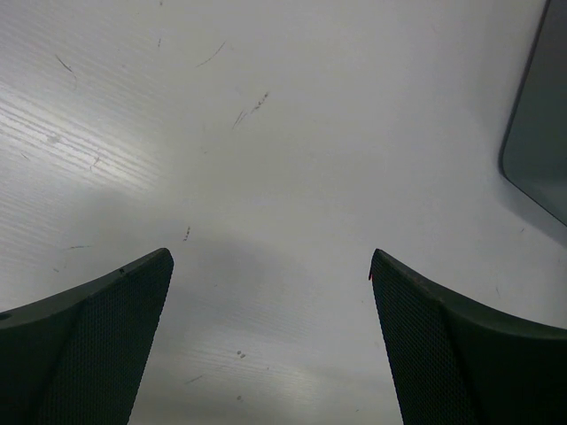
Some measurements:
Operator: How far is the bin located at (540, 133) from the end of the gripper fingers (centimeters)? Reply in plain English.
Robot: approx 42.8 cm
